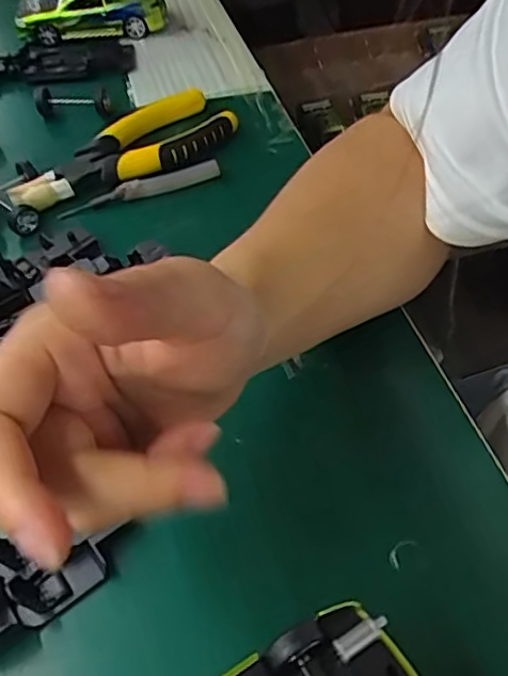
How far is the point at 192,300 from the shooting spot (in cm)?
17.7

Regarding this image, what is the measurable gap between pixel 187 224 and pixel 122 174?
0.059 metres

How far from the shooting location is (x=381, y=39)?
95.4 cm

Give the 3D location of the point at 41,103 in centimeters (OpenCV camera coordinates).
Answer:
(-15.7, -17.2, 48.0)

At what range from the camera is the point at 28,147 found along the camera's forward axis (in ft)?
1.641

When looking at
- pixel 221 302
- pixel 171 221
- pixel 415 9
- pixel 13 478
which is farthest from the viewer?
pixel 415 9

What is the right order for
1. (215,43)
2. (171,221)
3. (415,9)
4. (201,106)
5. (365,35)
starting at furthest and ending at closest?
(415,9), (365,35), (215,43), (201,106), (171,221)

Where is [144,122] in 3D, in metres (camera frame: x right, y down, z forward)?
(-0.079, -0.157, 0.470)

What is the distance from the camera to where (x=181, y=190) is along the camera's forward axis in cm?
44.0

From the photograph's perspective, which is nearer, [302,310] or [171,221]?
[302,310]

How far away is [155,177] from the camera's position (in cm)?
43.4

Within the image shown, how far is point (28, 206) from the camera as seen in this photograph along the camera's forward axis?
0.404 m

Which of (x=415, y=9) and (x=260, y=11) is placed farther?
(x=415, y=9)

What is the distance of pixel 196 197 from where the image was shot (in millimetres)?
440

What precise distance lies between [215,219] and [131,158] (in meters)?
0.070

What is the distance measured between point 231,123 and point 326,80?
0.565 meters

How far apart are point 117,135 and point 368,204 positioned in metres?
0.227

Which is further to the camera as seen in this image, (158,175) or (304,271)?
(158,175)

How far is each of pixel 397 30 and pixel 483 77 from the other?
29.74 inches

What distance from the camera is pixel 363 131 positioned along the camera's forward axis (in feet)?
1.171

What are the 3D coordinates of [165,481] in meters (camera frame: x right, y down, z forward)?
(-0.026, 0.043, 0.189)

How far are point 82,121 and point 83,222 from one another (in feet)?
0.397

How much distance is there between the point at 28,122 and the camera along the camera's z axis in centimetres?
49.2
